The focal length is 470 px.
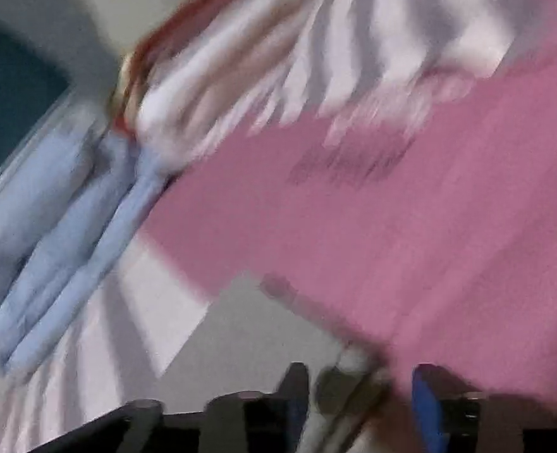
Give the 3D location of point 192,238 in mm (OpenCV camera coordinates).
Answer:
(-98, 12, 530)

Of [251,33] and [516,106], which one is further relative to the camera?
[251,33]

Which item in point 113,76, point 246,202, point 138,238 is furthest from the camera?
point 113,76

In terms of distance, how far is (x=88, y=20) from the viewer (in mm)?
1582

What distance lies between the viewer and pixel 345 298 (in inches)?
9.30

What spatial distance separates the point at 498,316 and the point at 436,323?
0.028 meters

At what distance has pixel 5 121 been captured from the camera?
159.5cm

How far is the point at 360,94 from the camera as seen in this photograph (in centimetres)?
46.2

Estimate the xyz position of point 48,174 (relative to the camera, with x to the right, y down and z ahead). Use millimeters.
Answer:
(-433, -101, 805)

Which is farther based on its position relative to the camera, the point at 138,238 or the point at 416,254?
the point at 138,238

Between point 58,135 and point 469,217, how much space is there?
0.841 m

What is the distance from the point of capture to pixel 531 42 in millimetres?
274

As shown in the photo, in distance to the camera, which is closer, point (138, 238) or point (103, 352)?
point (103, 352)

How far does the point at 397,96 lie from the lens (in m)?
0.389

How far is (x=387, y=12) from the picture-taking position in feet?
1.360

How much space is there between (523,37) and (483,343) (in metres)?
0.242

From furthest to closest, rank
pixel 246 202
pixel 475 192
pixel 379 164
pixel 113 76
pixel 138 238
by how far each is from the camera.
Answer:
1. pixel 113 76
2. pixel 138 238
3. pixel 246 202
4. pixel 379 164
5. pixel 475 192

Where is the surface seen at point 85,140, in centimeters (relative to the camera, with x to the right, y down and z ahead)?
(-36.8, -16.4, 83.0)

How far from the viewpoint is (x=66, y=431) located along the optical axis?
1.416 feet

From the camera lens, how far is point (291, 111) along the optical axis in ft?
1.946

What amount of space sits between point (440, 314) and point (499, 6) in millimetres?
251

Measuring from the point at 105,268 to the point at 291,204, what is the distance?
0.577m

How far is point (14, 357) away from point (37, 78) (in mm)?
1250
